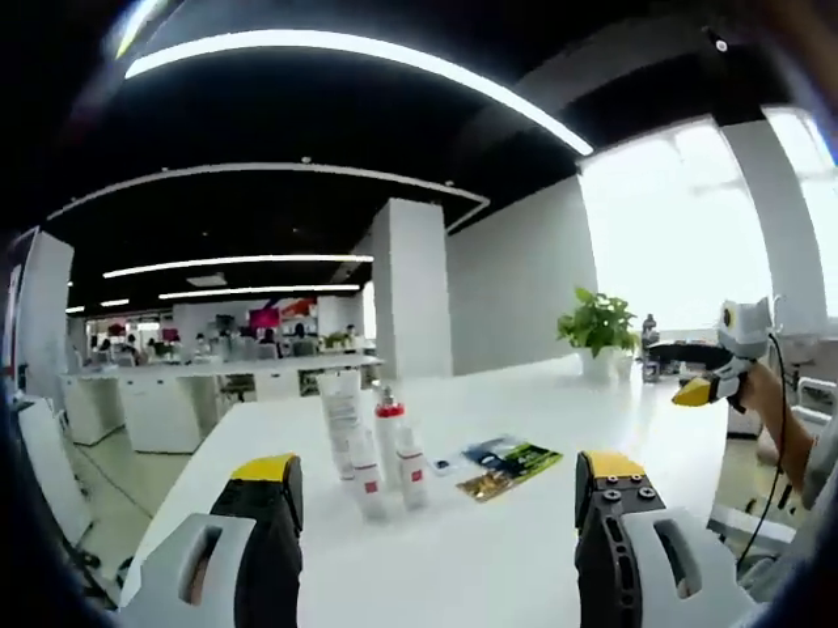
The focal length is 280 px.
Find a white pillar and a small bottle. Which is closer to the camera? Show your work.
White pillar: pixel (409, 229), depth ≈ 302.7 cm
Small bottle: pixel (411, 458), depth ≈ 31.9 cm
Compare the depths: 31.9 < 302.7
Closer: small bottle
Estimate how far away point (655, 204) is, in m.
1.636
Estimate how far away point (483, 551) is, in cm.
22.2
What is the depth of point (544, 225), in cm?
272.5
